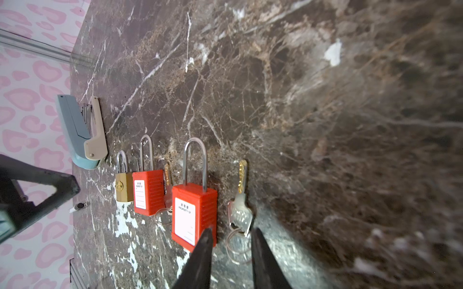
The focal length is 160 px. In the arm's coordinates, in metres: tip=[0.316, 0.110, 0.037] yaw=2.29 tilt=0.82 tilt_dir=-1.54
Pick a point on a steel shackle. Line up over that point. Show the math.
Steel shackle: at (192, 140)
Going straight down, the gripper lands at: (252, 221)
Offset right in the picture ≈ -0.066 m
Offset up in the picture ≈ 0.057 m
Picture right, in the arm's axes = (cos(yaw), sin(yaw)) = (cos(2.29), sin(2.29)) = (-0.659, 0.752)
Picture up, in the arm's axes = (-sin(yaw), cos(yaw)) = (-0.752, -0.659)
Move = offset right × picture right + offset up × picture up = -0.066 × (-0.659, 0.752) + 0.057 × (-0.752, -0.659) = (0.001, -0.087) m
Goal = tip + move = (0.316, 0.110) + (0.001, -0.087) = (0.317, 0.023) m
Distance to move = √(0.001² + (-0.087)²) = 0.087 m
Lined up before the move (within 0.02 m)? 0.087 ≥ 0.02, so no
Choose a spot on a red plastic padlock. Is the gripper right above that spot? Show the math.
Red plastic padlock: at (193, 199)
Going straight down, the gripper lands at: (252, 221)
Offset right in the picture ≈ -0.042 m
Offset up in the picture ≈ 0.011 m
Picture right, in the arm's axes = (cos(yaw), sin(yaw)) = (cos(2.29), sin(2.29)) = (-0.659, 0.752)
Picture up, in the arm's axes = (-sin(yaw), cos(yaw)) = (-0.752, -0.659)
Move = offset right × picture right + offset up × picture up = -0.042 × (-0.659, 0.752) + 0.011 × (-0.752, -0.659) = (0.019, -0.039) m
Goal = tip + move = (0.316, 0.110) + (0.019, -0.039) = (0.335, 0.071) m
Distance to move = √(0.019² + (-0.039)²) = 0.043 m
Lined up (within 0.02 m)? 0.043 ≥ 0.02, so no
